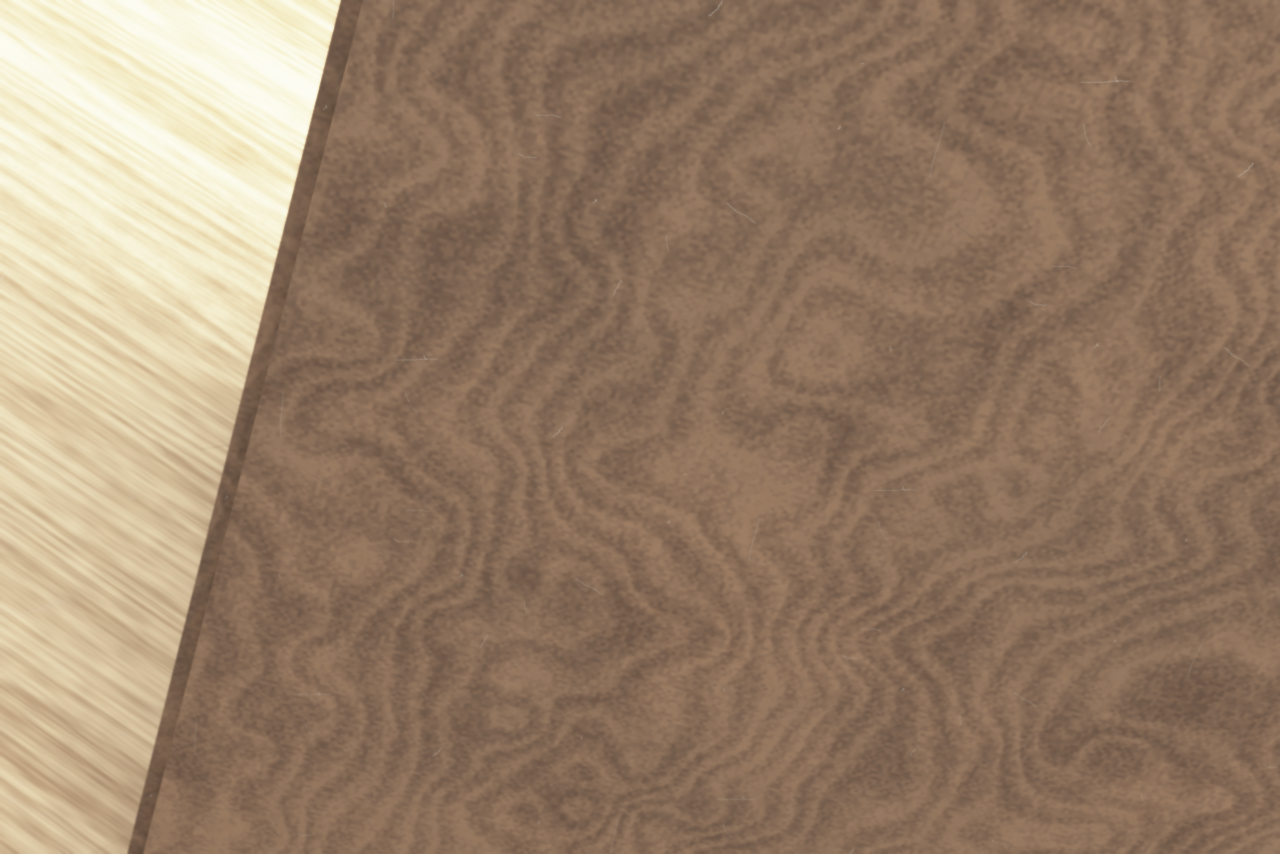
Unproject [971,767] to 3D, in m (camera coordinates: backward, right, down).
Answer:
(-0.450, 0.068, 0.070)

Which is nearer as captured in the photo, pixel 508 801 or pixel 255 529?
pixel 255 529

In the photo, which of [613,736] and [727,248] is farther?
[613,736]

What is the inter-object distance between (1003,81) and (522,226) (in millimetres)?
83

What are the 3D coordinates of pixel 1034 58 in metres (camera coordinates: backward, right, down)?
(-0.346, 0.062, -0.058)

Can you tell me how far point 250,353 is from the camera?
850mm

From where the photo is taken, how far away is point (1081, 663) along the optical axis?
0.429m

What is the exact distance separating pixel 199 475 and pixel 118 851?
0.171 metres

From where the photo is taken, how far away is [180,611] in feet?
2.430

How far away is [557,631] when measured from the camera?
1.414 feet

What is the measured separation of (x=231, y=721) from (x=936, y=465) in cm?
15.7

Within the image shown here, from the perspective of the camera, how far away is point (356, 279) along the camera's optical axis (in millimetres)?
380

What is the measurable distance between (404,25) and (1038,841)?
0.739ft

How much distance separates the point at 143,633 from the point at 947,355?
416 mm

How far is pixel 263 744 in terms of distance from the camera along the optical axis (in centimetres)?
45.6

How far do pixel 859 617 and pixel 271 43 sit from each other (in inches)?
26.20

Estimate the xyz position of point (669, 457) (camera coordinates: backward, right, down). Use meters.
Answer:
(-0.401, 0.005, 0.006)

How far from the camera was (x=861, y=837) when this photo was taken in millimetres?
465

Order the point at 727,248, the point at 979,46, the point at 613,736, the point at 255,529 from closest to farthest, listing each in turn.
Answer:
the point at 979,46 → the point at 727,248 → the point at 255,529 → the point at 613,736

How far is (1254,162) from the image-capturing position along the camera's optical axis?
1.168 ft

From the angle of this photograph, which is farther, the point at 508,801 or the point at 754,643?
the point at 508,801

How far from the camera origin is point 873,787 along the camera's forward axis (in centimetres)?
45.5

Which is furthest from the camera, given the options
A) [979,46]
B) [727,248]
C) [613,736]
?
[613,736]
